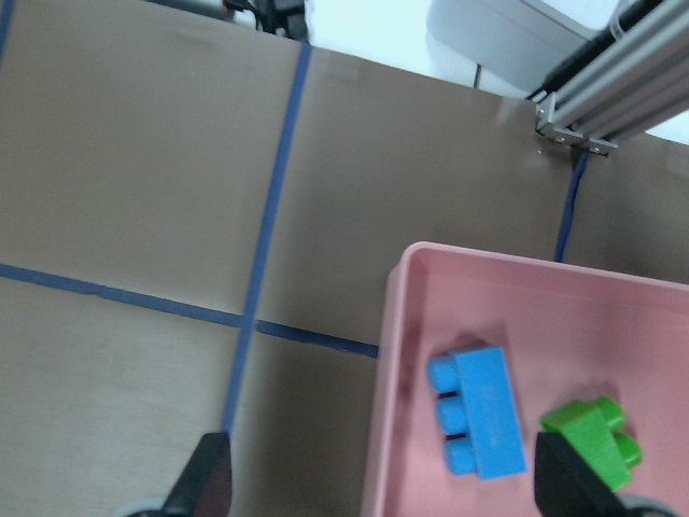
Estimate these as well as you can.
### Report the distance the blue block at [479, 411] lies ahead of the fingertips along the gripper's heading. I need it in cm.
22.4

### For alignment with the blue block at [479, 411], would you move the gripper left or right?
right

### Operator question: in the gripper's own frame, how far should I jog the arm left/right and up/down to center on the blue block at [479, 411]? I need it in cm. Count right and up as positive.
(9.0, -8.7)

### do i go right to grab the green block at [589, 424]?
Yes

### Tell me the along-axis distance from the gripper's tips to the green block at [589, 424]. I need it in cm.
22.6

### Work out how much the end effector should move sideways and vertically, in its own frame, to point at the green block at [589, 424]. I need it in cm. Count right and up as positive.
(17.7, -9.9)

